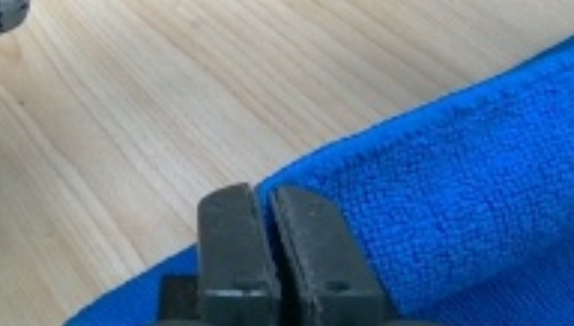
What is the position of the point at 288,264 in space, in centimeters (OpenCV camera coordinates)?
(0.0, 1.4, 8.6)

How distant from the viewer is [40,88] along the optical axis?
0.811ft

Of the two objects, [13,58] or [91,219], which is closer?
[91,219]

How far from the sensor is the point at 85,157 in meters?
0.225

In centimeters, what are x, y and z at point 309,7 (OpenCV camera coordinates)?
(0.9, -6.7, 28.7)

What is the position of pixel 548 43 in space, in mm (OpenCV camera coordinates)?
(103, -47, 277)

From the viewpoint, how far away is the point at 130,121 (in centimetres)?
23.8

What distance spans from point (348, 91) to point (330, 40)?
0.099 feet

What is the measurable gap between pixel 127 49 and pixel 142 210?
0.084 m

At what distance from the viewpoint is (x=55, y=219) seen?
0.678ft

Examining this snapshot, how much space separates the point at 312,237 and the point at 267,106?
16.0 centimetres

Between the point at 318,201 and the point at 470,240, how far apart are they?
4.7cm

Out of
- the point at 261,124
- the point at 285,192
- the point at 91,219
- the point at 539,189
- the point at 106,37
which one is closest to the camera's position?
the point at 285,192

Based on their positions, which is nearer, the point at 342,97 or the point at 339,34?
the point at 342,97

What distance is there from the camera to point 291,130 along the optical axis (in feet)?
0.784

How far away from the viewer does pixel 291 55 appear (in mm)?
266

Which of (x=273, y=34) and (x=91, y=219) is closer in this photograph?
(x=91, y=219)

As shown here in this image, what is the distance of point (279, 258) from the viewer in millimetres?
92

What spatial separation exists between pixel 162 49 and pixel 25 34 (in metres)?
0.061

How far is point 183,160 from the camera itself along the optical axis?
226 millimetres

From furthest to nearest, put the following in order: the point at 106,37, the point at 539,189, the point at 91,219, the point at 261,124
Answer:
1. the point at 106,37
2. the point at 261,124
3. the point at 91,219
4. the point at 539,189

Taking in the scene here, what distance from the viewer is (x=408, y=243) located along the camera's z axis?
126 millimetres
